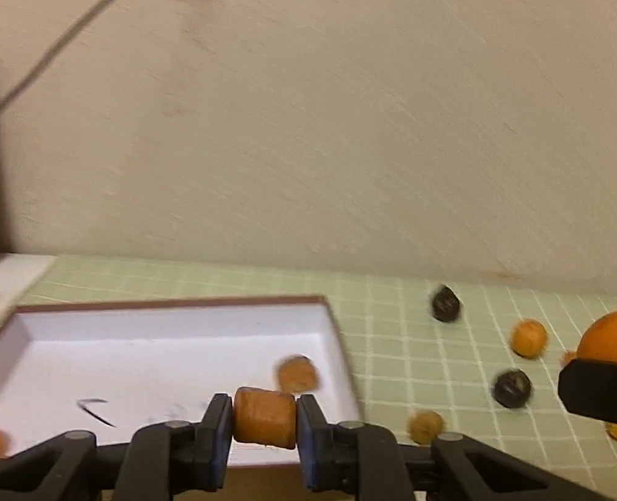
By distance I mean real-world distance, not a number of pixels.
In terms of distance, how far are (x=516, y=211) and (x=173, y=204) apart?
0.47 m

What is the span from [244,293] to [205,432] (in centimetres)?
42.6

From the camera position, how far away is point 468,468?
78mm

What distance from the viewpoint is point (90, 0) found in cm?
50.3

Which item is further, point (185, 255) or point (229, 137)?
point (185, 255)

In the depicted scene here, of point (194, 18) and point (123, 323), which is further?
point (194, 18)

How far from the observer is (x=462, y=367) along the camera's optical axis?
0.42 metres

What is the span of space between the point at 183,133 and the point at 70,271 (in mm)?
243

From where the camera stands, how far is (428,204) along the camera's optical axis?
22.70 inches

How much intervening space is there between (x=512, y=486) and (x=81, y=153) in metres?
0.66

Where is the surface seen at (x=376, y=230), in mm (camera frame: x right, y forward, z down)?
(90, 598, -26)

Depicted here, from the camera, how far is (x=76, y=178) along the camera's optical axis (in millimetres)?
605

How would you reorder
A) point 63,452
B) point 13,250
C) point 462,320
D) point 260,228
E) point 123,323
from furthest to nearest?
point 13,250 → point 260,228 → point 462,320 → point 123,323 → point 63,452

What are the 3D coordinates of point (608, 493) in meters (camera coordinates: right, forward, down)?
(0.243, 0.263, 0.180)

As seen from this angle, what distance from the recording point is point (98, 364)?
39.8 cm

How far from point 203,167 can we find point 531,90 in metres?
0.44

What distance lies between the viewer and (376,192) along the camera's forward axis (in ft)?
1.90

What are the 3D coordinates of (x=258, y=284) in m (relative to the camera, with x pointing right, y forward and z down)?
(-0.061, 0.558, 0.041)

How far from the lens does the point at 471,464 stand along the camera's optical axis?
80 millimetres

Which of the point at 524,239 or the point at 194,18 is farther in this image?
the point at 524,239

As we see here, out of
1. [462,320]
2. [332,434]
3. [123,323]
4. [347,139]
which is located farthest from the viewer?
[347,139]

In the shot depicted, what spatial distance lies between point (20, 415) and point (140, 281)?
0.817ft

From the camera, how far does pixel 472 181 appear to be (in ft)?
1.83
